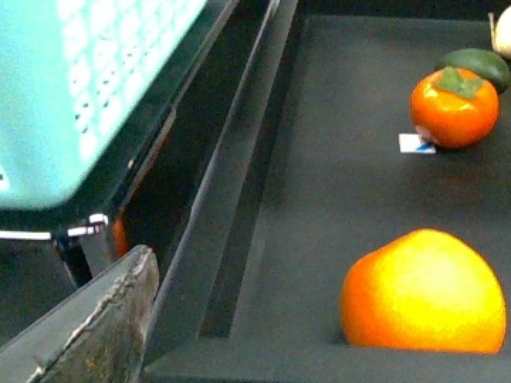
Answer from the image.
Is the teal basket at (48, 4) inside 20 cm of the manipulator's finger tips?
Yep
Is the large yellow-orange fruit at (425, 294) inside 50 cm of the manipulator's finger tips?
Yep
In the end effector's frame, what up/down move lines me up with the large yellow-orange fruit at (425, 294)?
15.5 cm down
